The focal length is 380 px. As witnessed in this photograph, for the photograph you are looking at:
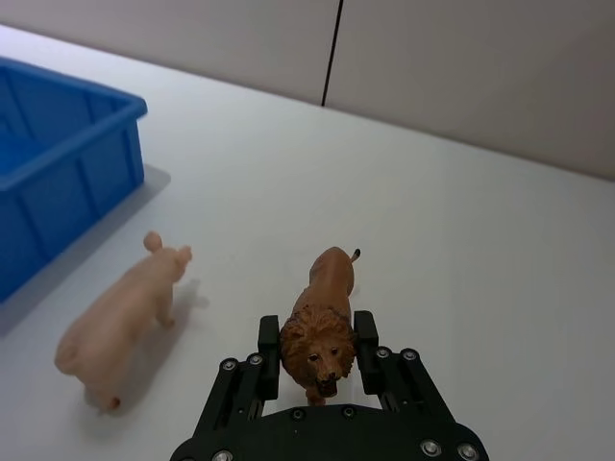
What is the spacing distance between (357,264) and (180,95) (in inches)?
12.60

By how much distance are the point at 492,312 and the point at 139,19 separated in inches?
20.96

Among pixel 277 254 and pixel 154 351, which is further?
pixel 277 254

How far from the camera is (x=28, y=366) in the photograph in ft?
0.647

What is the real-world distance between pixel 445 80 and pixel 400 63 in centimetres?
5.5

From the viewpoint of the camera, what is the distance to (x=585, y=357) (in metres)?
0.251

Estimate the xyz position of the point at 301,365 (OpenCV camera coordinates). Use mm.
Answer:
(-2, 54, 151)

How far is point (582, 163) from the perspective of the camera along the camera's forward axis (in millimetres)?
442

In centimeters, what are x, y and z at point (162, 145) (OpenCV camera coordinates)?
(-14.1, -8.4, 37.1)

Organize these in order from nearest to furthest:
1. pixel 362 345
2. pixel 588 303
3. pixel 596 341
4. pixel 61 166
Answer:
pixel 362 345
pixel 61 166
pixel 596 341
pixel 588 303

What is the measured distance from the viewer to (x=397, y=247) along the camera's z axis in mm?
308

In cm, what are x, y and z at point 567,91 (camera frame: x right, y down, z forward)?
(28.1, -14.9, 40.2)

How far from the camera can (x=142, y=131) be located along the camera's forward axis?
0.388 metres

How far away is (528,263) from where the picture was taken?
1.026ft

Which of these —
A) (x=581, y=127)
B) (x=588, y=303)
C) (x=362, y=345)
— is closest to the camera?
(x=362, y=345)

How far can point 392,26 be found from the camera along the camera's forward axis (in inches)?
16.29

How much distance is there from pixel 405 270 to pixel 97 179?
0.768 ft

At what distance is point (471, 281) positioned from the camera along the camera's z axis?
0.948ft

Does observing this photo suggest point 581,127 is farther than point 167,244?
Yes

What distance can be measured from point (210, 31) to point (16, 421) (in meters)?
0.454

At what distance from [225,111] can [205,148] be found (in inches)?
3.38

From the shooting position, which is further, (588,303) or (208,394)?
(588,303)

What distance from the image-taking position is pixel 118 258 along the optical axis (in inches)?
10.19
